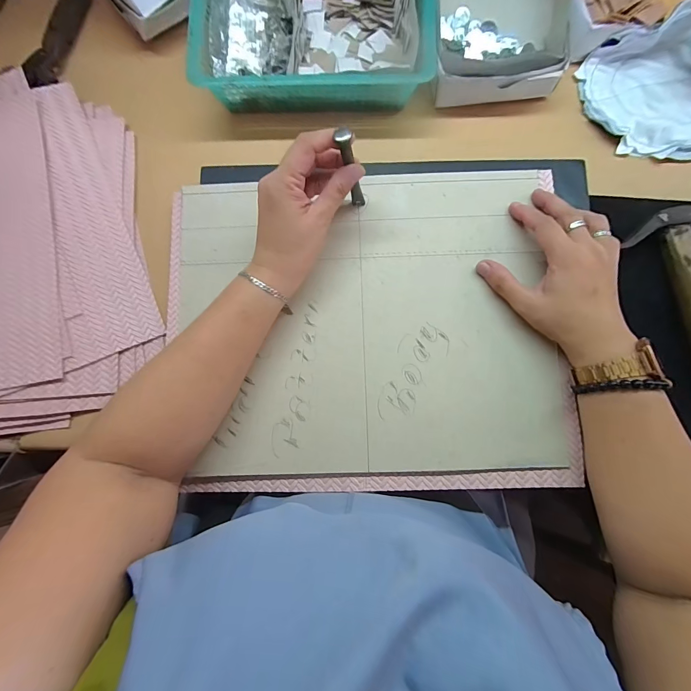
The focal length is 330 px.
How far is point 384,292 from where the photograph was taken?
12.99 inches

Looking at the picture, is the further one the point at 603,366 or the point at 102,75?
the point at 102,75

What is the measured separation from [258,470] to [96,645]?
0.504 ft

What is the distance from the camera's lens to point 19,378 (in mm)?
327

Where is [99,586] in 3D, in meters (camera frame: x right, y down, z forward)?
(-0.136, 0.133, 0.182)

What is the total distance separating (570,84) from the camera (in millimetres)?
375

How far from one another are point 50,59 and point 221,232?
29.7 cm

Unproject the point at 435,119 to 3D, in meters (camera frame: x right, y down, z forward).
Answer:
(0.105, -0.264, 0.387)

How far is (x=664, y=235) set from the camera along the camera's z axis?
1.101 ft

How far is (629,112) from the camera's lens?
35.9 cm

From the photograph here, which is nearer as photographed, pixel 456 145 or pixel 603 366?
pixel 603 366

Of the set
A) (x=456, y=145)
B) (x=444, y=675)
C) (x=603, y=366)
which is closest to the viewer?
(x=444, y=675)

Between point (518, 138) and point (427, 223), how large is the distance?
157 mm

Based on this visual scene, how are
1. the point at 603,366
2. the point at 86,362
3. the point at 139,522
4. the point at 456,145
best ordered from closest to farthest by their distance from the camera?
the point at 139,522, the point at 603,366, the point at 86,362, the point at 456,145

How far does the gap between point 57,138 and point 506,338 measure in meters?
0.522

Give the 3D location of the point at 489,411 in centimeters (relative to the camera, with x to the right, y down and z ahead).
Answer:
(13.7, 6.3, 31.6)

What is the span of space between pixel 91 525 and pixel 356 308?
25.5 centimetres

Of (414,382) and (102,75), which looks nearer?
(414,382)

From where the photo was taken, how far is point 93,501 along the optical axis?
0.213 metres

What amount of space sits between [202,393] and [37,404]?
0.206m

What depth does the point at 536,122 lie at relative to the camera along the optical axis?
371 millimetres

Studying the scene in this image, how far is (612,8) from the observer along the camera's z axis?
0.345 meters

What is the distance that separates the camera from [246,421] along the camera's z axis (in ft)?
1.053
